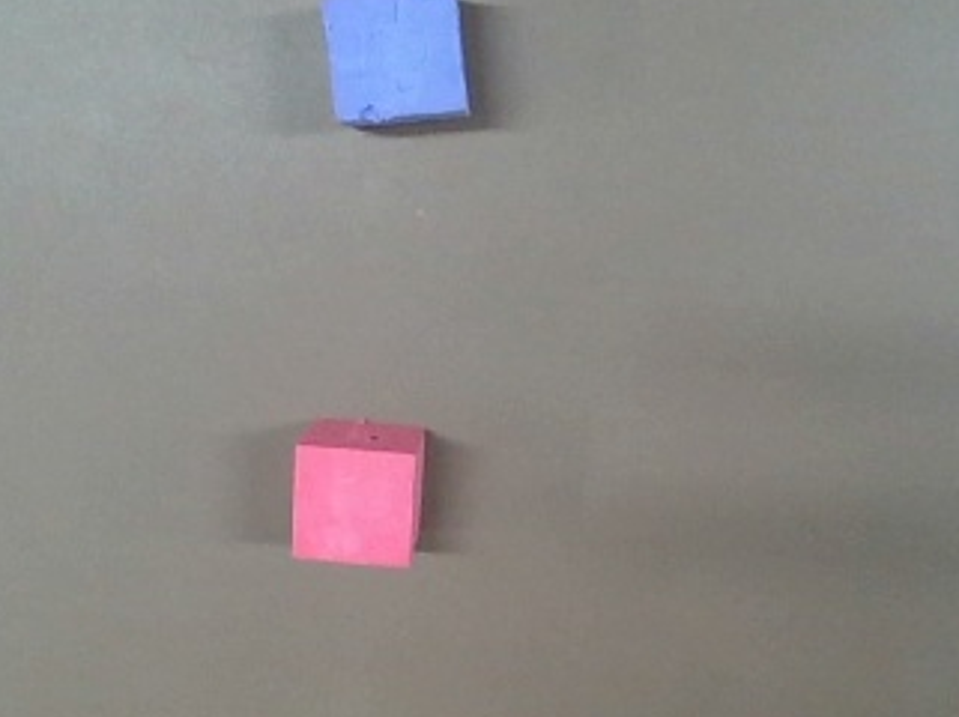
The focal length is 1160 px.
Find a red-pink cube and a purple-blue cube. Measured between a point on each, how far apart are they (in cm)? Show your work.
Red-pink cube: at (359, 500), depth ≈ 57.6 cm
Purple-blue cube: at (401, 61), depth ≈ 53.4 cm
Offset across the image ≈ 20.7 cm
Depth offset = 57.6 − 53.4 = 4.2 cm
Total distance = √(offset across the image² + depth offset²) = √(20.7² + 4.2²) = 21.1 cm
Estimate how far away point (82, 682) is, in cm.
66.6
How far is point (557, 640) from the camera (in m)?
0.650
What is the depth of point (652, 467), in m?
0.628
